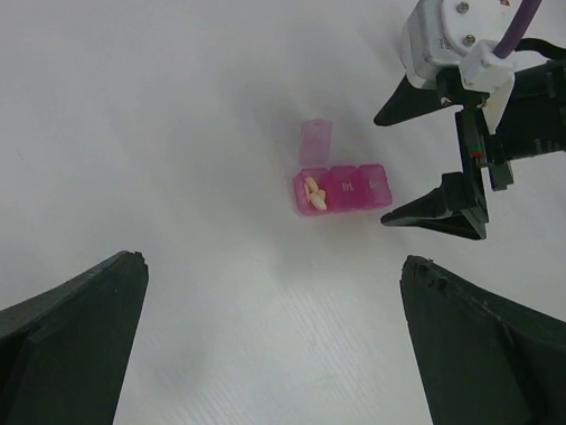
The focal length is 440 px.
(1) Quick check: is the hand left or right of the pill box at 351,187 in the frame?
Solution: Left
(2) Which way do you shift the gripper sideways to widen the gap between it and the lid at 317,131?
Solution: Left
